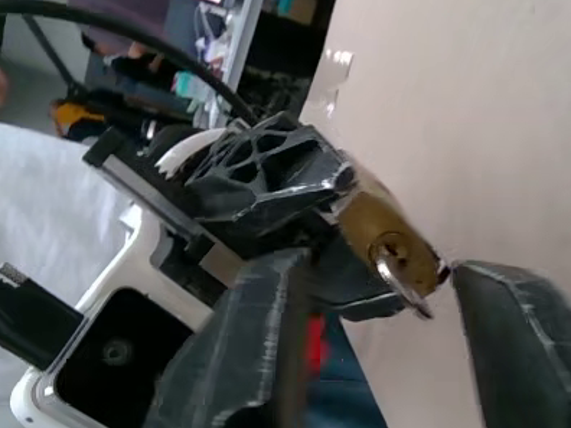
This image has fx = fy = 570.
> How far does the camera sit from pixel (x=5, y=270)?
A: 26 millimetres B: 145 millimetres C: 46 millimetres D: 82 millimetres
B
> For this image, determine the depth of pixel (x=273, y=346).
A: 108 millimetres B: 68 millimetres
B
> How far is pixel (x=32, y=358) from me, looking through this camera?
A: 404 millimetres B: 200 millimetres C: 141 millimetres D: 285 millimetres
C
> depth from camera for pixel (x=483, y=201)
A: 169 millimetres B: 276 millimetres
B
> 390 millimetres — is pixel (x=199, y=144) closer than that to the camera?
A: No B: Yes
B
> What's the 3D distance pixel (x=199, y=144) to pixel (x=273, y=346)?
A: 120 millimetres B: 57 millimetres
A
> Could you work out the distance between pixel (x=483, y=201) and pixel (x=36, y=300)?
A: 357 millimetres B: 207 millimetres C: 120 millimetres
B
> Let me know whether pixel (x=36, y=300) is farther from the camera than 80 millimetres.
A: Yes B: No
A
